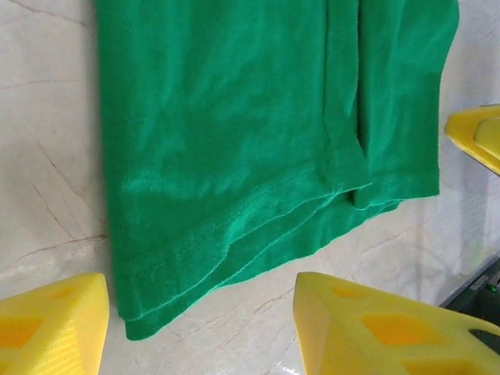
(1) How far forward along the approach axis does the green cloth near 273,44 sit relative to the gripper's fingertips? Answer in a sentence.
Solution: Looking down the gripper's axis, the fingertips are behind the green cloth near 273,44 by 0.090 m.
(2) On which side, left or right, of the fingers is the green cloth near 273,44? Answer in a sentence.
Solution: To reach the green cloth near 273,44, the hand has to go right.
